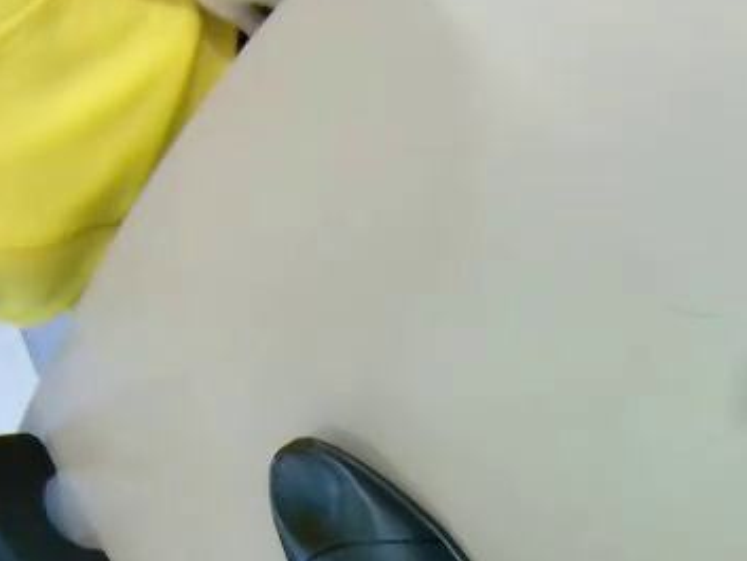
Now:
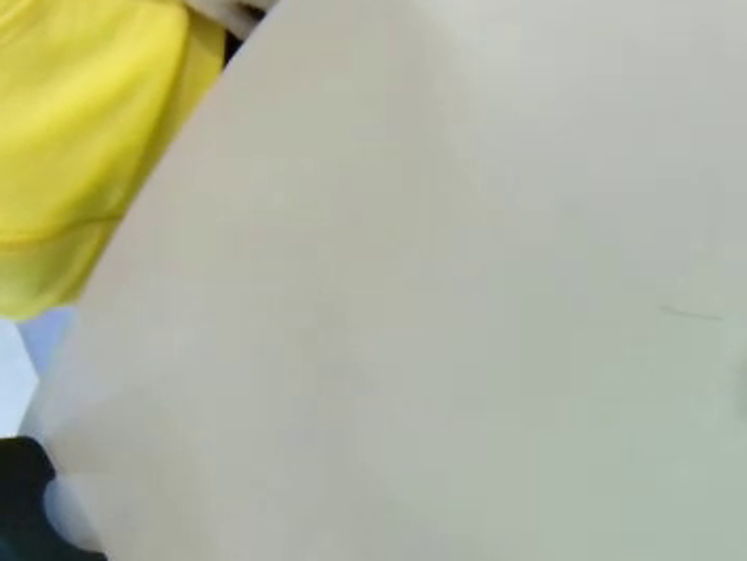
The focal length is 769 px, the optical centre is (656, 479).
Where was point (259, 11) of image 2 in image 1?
[268, 9]
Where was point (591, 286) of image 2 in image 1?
[596, 285]
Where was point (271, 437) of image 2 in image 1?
[274, 435]
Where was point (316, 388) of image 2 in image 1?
[319, 386]
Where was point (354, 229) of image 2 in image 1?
[358, 227]
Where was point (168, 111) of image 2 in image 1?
[171, 109]
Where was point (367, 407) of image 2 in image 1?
[370, 405]
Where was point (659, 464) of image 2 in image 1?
[663, 463]
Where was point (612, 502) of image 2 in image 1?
[616, 501]
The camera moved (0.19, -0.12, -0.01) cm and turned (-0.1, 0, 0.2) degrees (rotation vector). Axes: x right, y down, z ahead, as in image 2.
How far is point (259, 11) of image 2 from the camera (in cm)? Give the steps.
Same point in image 1: (268, 9)
Lens distortion: too large to triangulate
Depth by eye ~ 45.9 cm
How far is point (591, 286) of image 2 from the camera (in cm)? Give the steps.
Same point in image 1: (596, 285)
Lens distortion: small
Without the rotation = (596, 285) rotated by (0.1, 0, -0.2) degrees = (595, 284)
Disparity in x = 595 - 591 = 4 px, too small to triangulate
Depth by eye ~ 34.5 cm
